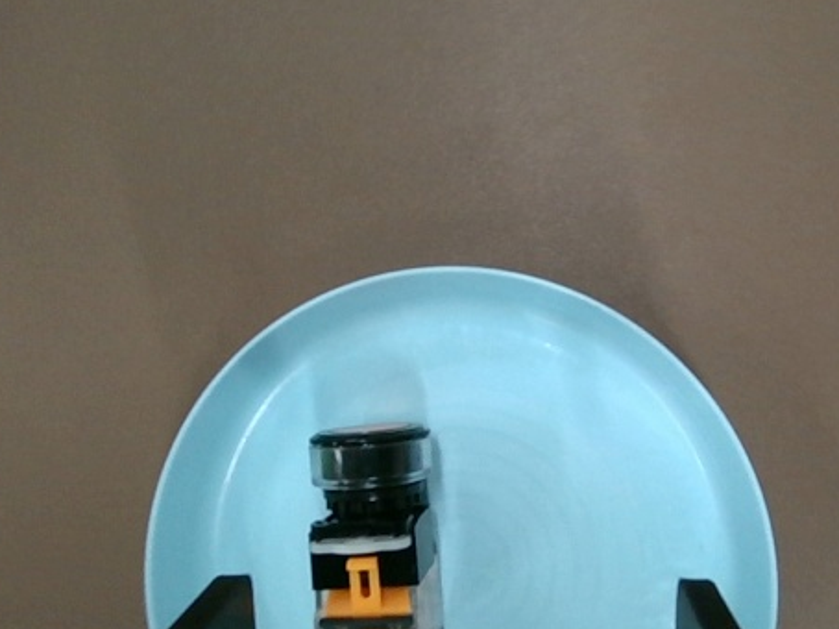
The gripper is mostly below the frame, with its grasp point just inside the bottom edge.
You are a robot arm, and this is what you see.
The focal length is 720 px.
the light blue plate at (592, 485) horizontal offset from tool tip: Right 3.5 cm.
